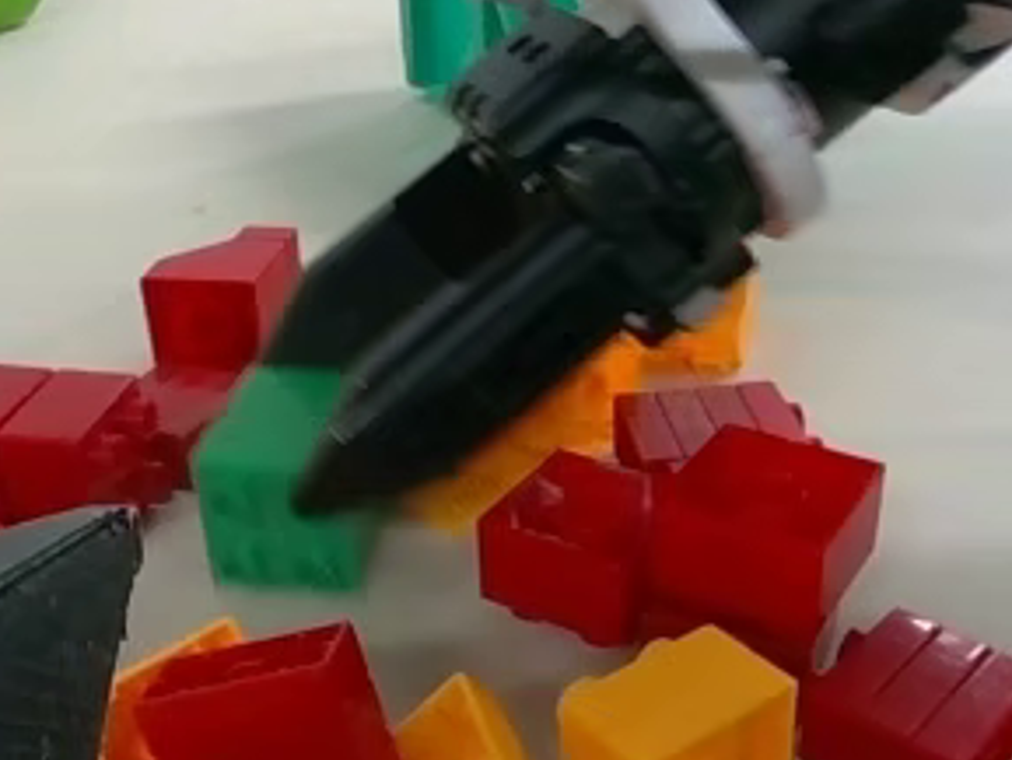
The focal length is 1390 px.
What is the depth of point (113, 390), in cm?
28.8
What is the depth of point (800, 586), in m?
0.234
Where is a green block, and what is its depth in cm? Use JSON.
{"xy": [253, 453], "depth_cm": 26.3}
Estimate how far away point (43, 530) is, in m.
0.092
